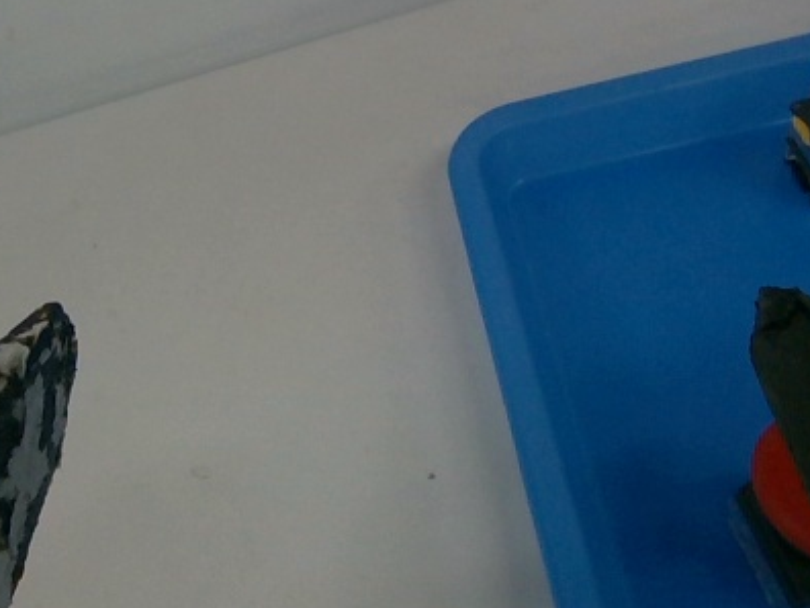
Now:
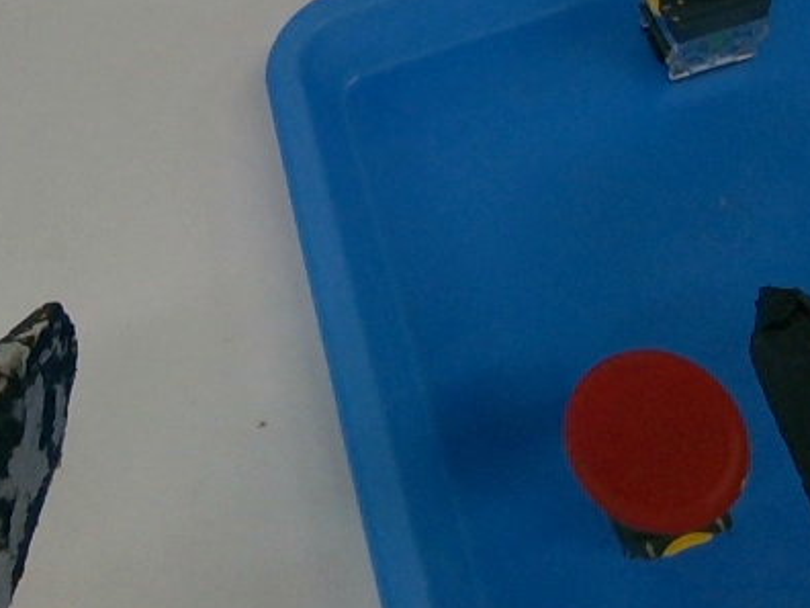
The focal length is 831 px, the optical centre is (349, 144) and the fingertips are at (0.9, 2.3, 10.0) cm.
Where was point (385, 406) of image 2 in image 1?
[564, 459]
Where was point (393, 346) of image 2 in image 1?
[562, 413]
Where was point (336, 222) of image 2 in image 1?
[516, 296]
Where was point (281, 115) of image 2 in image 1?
[461, 203]
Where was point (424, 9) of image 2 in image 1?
[588, 126]
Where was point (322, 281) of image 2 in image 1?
[501, 345]
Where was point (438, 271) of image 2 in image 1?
[600, 353]
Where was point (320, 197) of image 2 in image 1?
[500, 273]
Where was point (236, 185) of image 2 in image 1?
[410, 263]
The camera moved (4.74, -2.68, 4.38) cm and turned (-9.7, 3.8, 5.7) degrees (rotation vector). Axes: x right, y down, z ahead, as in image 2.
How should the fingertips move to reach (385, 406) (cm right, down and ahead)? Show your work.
In image 1: (564, 459)
Lens distortion: small
With the camera's turn undone = (564, 459) rotated by (9.7, -3.8, -5.7) degrees = (519, 285)
Parallax in x = 519 - 385 = 134 px
Pixels from centre = 519 - 349 = 170 px
Depth = (focal length × move right - pixels from centre × move ahead) / parallax = (831 × 4.74 - 170 × 4.38) / 134 = (3938.94 - 744.6) / 134 = 3194.34 / 134 = 23.8 cm
Right of the camera = (x - centre x) × depth / focal length = (385 - 349) × 23.8 / 831 = 1.0 cm
Down from the camera = (y - centre y) × depth / focal length = (406 - 144) × 23.8 / 831 = 7.5 cm
Offset = (right, down, depth) - fingertips = (1.0, 7.5, 23.8) - (0.9, 2.3, 10.0) = (0.1, 5.2, 13.8) cm
Would closing now pinch that exact spot? no
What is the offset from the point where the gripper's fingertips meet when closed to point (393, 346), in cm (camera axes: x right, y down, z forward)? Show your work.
In image 1: (562, 413)
Lens distortion: small
With the camera's turn undone = (562, 413) rotated by (9.7, -3.8, -5.7) degrees = (515, 243)
Parallax in x = 515 - 393 = 122 px
Pixels from centre = 515 - 349 = 166 px
Depth = (focal length × move right - pixels from centre × move ahead) / parallax = (831 × 4.74 - 166 × 4.38) / 122 = (3938.94 - 727.08) / 122 = 3211.86 / 122 = 26.3 cm
Right of the camera = (x - centre x) × depth / focal length = (393 - 349) × 26.3 / 831 = 1.4 cm
Down from the camera = (y - centre y) × depth / focal length = (346 - 144) × 26.3 / 831 = 6.4 cm
Offset = (right, down, depth) - fingertips = (1.4, 6.4, 26.3) - (0.9, 2.3, 10.0) = (0.5, 4.1, 16.3) cm
Would closing now pinch that exact spot? no
